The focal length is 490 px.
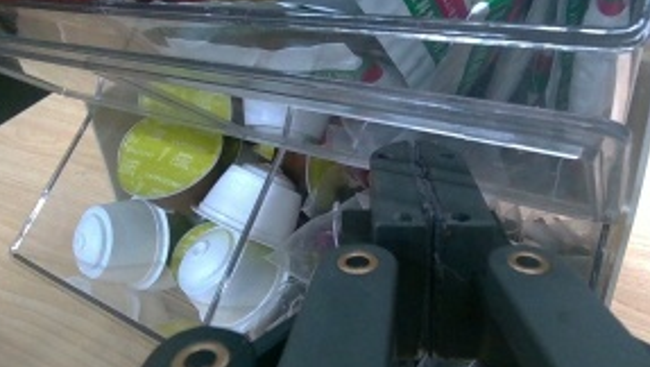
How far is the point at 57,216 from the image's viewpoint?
0.888 ft

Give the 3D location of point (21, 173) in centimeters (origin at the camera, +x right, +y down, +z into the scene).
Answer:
(-27.5, -1.0, 47.5)

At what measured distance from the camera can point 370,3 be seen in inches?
4.07

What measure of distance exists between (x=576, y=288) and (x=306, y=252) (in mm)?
161

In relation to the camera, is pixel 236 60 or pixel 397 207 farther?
pixel 236 60

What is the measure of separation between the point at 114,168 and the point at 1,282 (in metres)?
0.157

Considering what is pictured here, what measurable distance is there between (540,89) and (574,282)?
7.4 cm

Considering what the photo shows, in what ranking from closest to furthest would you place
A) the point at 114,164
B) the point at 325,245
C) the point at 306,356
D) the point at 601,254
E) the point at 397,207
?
the point at 306,356 → the point at 397,207 → the point at 601,254 → the point at 325,245 → the point at 114,164

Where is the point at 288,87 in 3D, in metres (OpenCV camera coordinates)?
(-0.007, -0.020, 0.100)

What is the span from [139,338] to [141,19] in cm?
22.9

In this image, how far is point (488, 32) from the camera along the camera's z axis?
0.069 meters

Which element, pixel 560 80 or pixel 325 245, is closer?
pixel 560 80

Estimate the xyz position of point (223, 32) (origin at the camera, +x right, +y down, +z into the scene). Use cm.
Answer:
(-2.4, -3.6, 11.8)

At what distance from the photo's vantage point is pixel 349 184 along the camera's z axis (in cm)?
22.9

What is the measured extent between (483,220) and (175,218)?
0.221m

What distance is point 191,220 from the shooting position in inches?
10.66

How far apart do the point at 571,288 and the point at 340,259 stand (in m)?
0.032

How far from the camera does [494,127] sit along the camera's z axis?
0.258 feet

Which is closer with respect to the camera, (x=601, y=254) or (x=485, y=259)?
(x=485, y=259)

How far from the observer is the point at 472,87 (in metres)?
0.121

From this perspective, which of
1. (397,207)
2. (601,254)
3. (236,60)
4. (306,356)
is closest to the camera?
(306,356)

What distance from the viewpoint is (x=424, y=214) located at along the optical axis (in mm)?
83

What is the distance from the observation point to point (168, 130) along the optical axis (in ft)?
0.848
